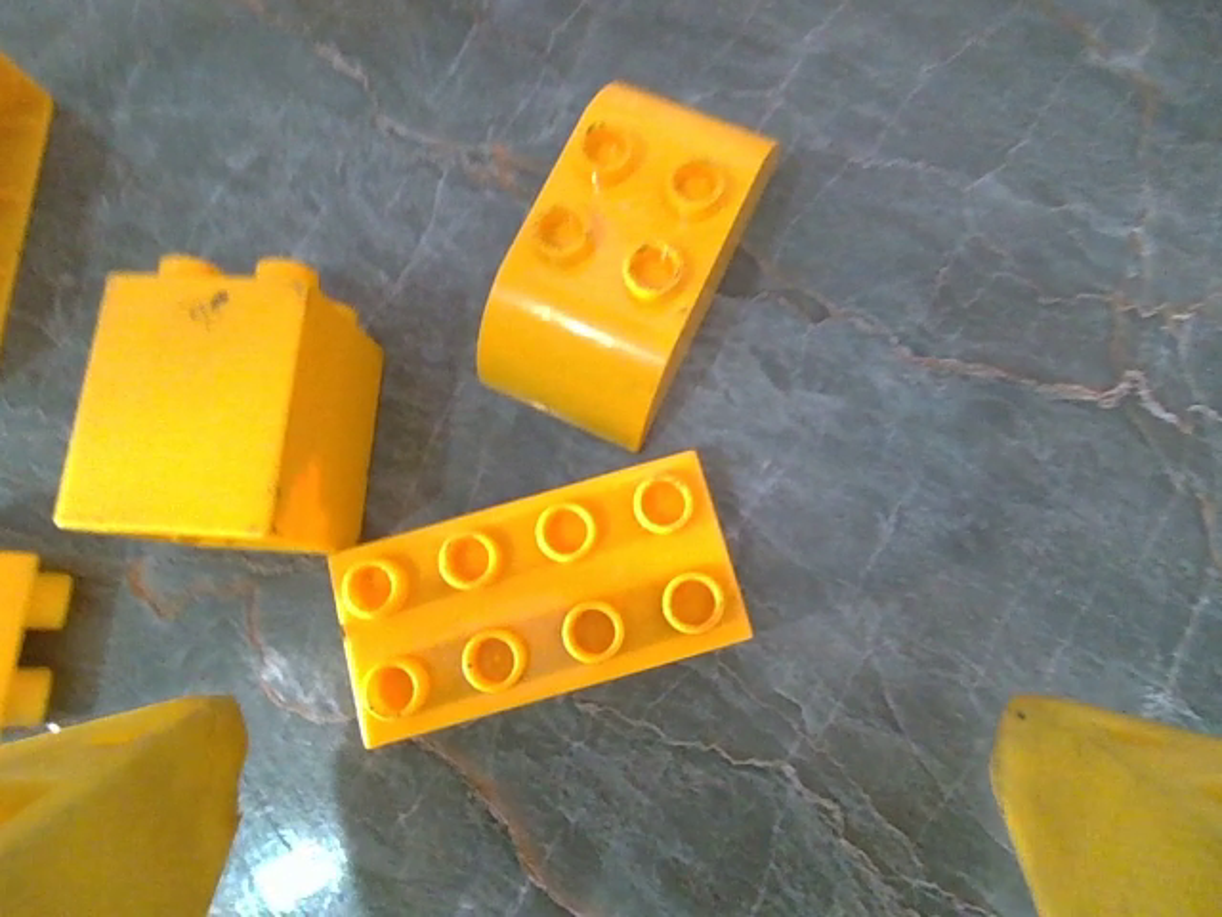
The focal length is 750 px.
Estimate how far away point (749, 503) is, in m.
0.130
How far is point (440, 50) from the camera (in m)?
0.153
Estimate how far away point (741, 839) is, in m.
0.119
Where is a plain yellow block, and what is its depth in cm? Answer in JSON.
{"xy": [222, 434], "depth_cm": 10.5}
